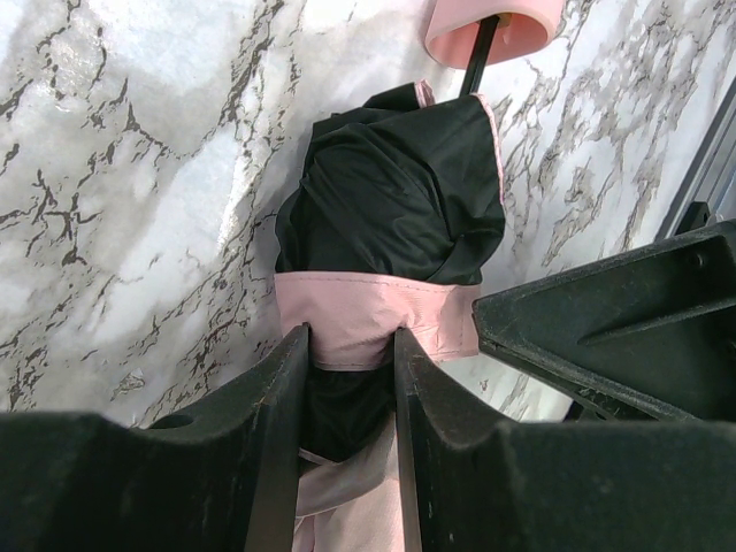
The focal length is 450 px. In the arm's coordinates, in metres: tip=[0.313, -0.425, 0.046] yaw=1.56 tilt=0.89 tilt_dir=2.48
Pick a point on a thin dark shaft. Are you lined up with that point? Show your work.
Thin dark shaft: at (484, 39)
Spot straight below the gripper: (351, 338)
Offset right in the picture ≈ 0.064 m
Offset up in the picture ≈ 0.103 m
Picture right, in the arm's axes = (cos(yaw), sin(yaw)) = (cos(1.56), sin(1.56)) = (0.011, 1.000)
Picture up, in the arm's axes = (-sin(yaw), cos(yaw)) = (-1.000, 0.011)
Move = offset right × picture right + offset up × picture up = 0.064 × (0.011, 1.000) + 0.103 × (-1.000, 0.011) = (-0.102, 0.065) m
Goal = tip + move = (0.313, -0.425) + (-0.102, 0.065) = (0.211, -0.360) m
Distance to move = √((-0.102)² + 0.065²) = 0.121 m
Lined up (within 0.02 m)? 0.121 ≥ 0.02, so no
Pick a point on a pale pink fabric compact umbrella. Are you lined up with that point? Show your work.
Pale pink fabric compact umbrella: at (389, 227)
Spot straight below the gripper: (351, 338)
Offset right in the picture ≈ 0.007 m
Offset up in the picture ≈ 0.037 m
Picture right, in the arm's axes = (cos(yaw), sin(yaw)) = (cos(1.56), sin(1.56)) = (0.011, 1.000)
Picture up, in the arm's axes = (-sin(yaw), cos(yaw)) = (-1.000, 0.011)
Move = offset right × picture right + offset up × picture up = 0.007 × (0.011, 1.000) + 0.037 × (-1.000, 0.011) = (-0.037, 0.007) m
Goal = tip + move = (0.313, -0.425) + (-0.037, 0.007) = (0.276, -0.418) m
Distance to move = √((-0.037)² + 0.007²) = 0.038 m
Lined up (within 0.02 m)? 0.038 ≥ 0.02, so no
